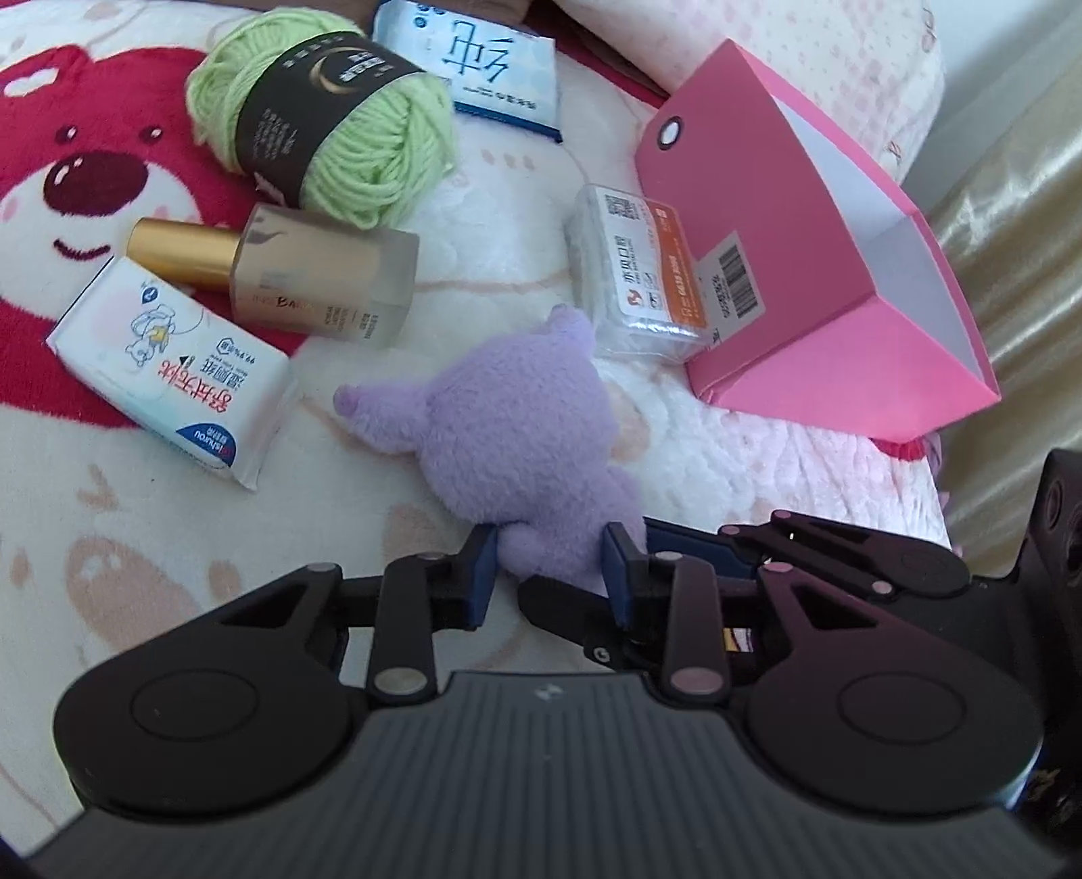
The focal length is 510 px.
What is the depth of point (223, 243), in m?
0.14
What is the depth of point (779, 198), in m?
0.20
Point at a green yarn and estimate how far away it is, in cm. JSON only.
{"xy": [392, 147], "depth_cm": 14.7}
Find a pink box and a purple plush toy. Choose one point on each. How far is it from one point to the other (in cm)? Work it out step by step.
Pink box: pixel (843, 322), depth ≈ 17.4 cm
Purple plush toy: pixel (512, 435), depth ≈ 15.0 cm
Difference across the image ≈ 13.6 cm
Depth difference = 17.4 − 15.0 = 2.4 cm
Total distance = √(difference across the image² + depth difference²) = √(13.6² + 2.4²) = 13.8 cm
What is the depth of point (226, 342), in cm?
13.5
